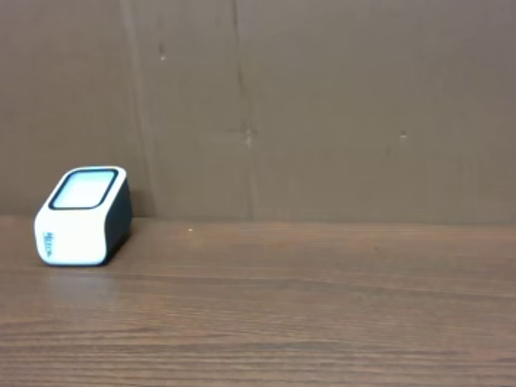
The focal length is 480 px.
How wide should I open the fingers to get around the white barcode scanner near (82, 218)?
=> Best guess: 11.1 centimeters.
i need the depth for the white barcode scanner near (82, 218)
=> 54.9 centimeters.
